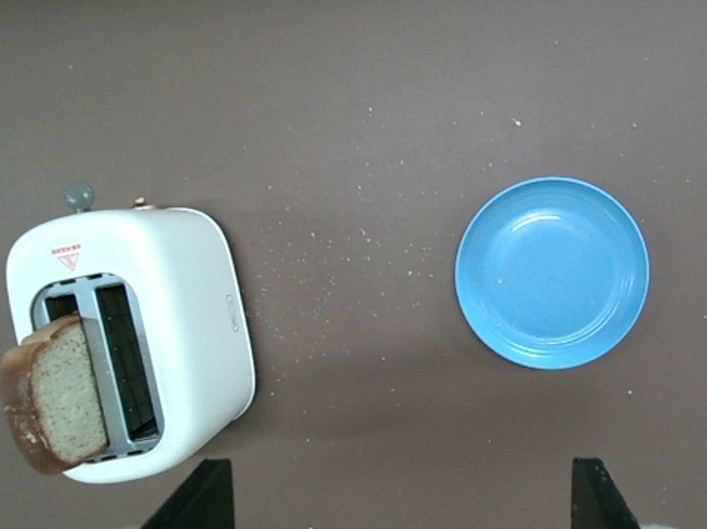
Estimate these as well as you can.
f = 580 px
| in-plane offset from the gripper axis to the toaster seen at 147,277 | 22 cm left and 2 cm up. |
| lateral correction for the bread seen at 48,384 | Left. |
| the toaster distance along gripper axis | 29 cm. |
| gripper advance to level with the bread seen at 48,384 | 24 cm. |
